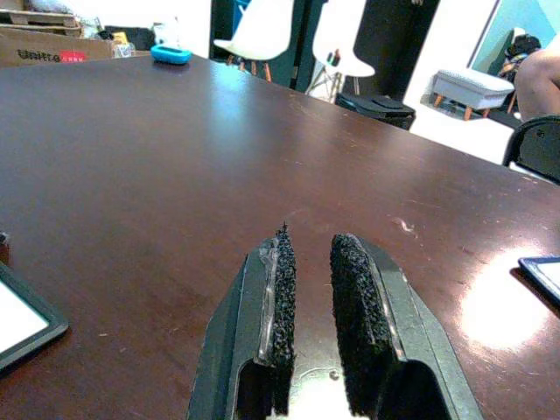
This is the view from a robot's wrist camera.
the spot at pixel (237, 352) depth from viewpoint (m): 0.07
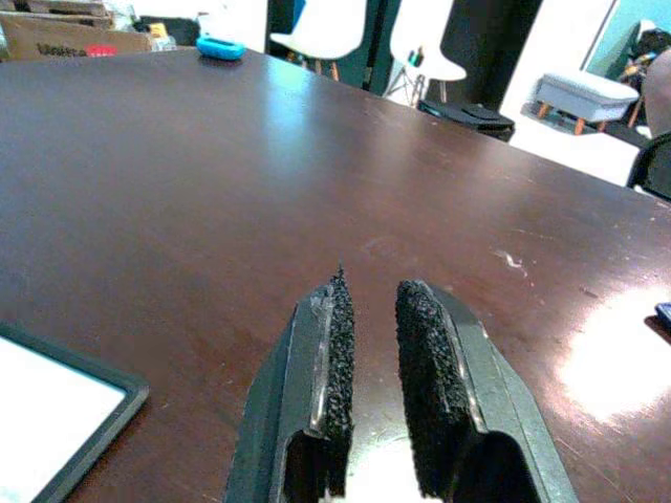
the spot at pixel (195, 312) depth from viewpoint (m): 0.22
